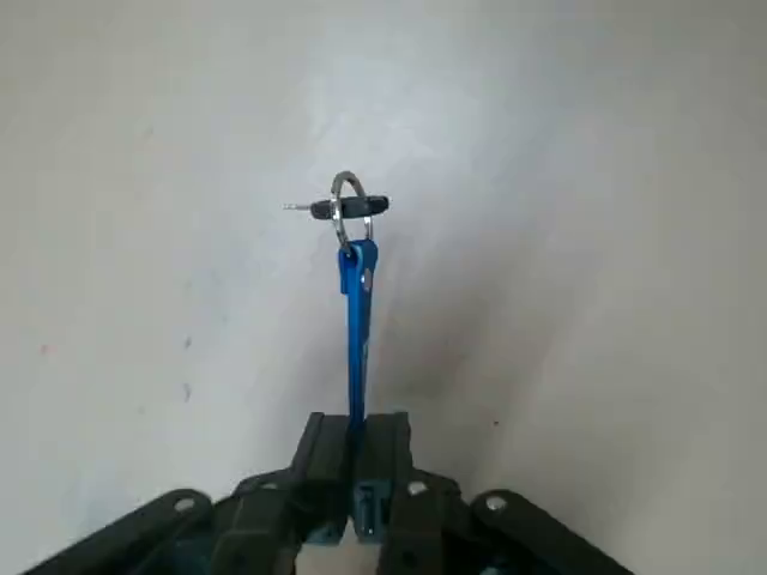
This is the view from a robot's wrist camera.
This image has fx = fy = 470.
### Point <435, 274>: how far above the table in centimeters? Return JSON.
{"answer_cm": 0.0}

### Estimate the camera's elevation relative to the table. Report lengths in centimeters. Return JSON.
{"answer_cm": 30.8}

